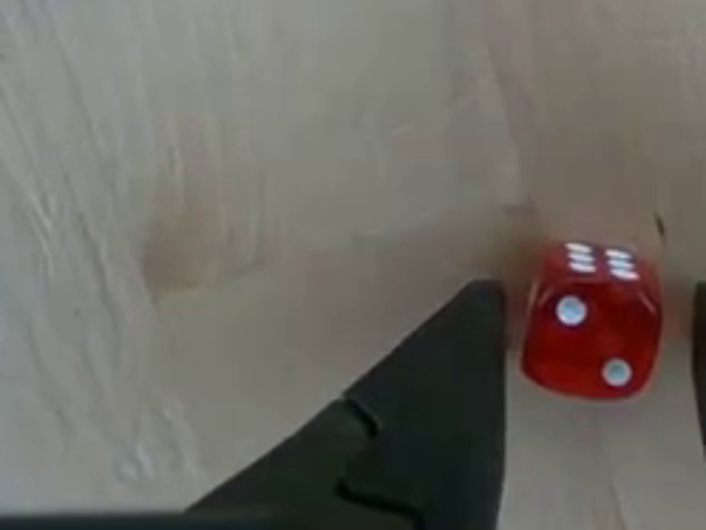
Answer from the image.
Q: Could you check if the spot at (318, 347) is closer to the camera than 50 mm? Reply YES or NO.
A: NO
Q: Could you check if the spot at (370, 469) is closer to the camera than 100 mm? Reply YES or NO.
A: YES
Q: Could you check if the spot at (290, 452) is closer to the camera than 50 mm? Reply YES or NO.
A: NO
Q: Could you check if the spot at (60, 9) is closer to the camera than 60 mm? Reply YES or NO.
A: NO
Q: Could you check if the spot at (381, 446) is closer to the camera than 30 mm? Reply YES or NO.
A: NO
